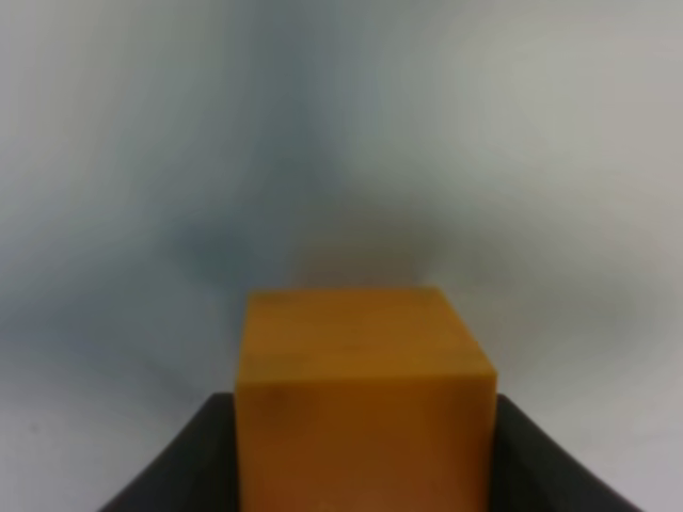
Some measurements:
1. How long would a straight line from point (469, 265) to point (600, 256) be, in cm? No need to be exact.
3 cm
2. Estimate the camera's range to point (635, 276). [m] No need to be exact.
0.15 m
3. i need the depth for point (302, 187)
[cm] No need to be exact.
14 cm
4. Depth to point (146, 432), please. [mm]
153 mm
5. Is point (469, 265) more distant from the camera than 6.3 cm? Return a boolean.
true
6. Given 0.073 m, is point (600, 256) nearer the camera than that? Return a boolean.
false
